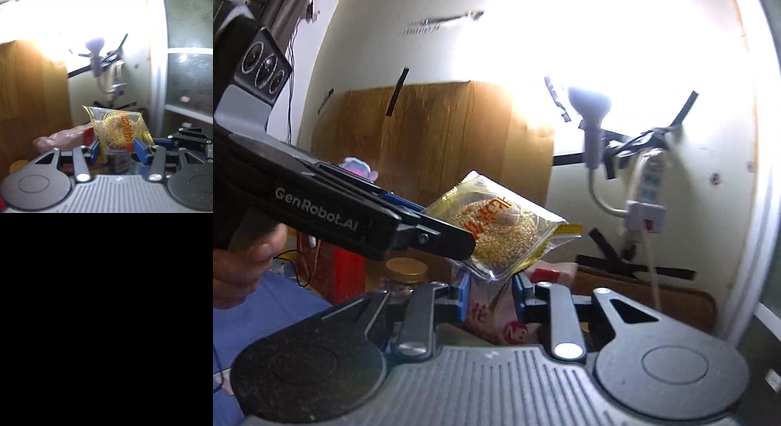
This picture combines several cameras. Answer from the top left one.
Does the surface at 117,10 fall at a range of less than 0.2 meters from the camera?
No
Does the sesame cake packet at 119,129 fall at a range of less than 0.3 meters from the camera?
Yes
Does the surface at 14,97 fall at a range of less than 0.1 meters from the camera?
No
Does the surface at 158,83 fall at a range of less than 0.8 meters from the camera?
Yes
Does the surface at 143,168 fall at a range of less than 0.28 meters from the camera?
No
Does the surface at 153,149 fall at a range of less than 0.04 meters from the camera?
No
